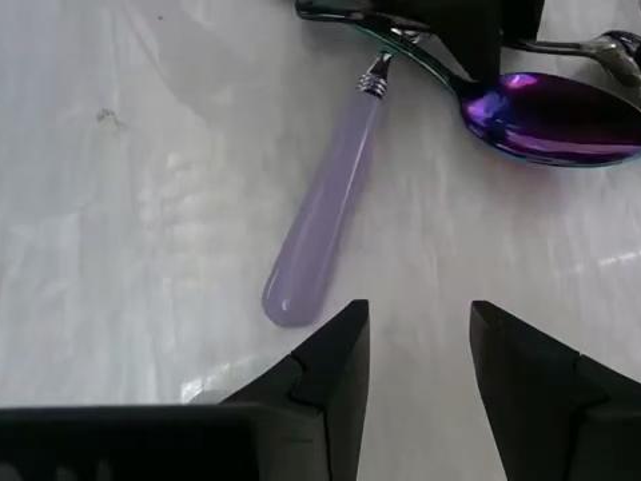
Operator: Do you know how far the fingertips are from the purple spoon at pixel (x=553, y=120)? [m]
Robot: roughly 0.092 m
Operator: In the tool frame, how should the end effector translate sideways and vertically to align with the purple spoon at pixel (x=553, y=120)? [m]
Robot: right: 0.051 m and up: 0.044 m
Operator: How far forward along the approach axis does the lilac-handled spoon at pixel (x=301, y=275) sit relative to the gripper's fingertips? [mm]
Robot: roughly 39 mm
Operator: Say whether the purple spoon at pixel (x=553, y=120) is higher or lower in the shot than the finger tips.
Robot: higher
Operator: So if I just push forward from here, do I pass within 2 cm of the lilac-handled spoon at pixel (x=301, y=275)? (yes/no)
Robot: no
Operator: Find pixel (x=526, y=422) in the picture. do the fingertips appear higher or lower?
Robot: higher
